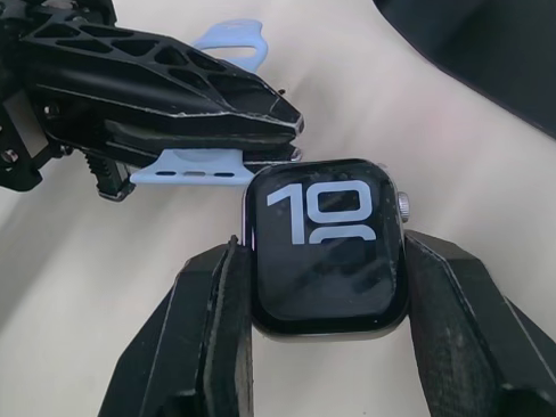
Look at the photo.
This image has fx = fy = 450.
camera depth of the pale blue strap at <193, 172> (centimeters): 11.3
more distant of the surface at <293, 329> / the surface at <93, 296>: surface at <93, 296>
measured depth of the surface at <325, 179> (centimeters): 9.8
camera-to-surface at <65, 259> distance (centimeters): 22.3
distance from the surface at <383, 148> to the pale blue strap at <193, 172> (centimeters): 7.5
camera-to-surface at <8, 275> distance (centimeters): 24.4
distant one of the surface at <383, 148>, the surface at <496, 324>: surface at <383, 148>
